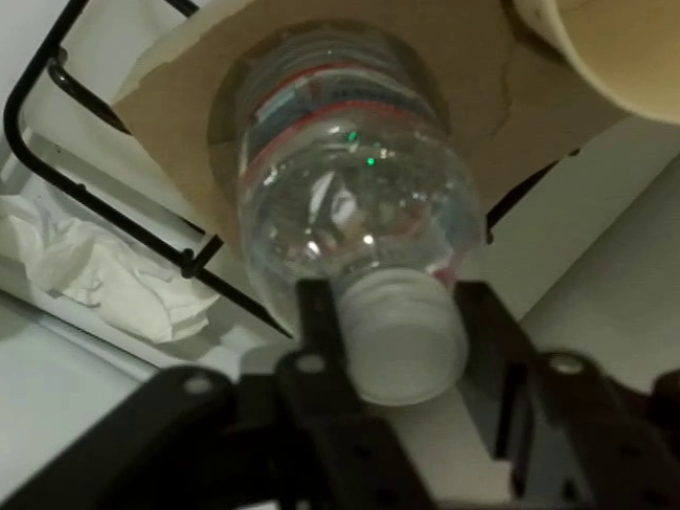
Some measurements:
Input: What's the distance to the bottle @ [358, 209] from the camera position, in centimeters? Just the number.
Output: 17.8
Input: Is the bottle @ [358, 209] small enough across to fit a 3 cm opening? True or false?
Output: false
